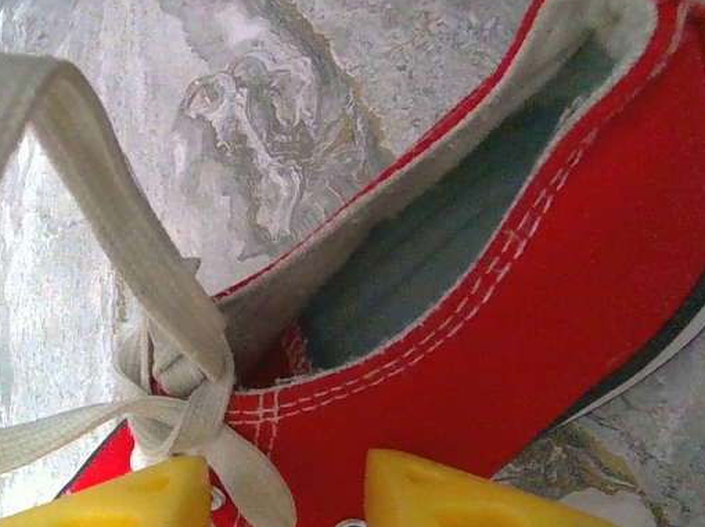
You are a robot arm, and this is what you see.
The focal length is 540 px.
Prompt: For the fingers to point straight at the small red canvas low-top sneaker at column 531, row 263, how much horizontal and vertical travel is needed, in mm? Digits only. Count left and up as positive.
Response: -39, 36

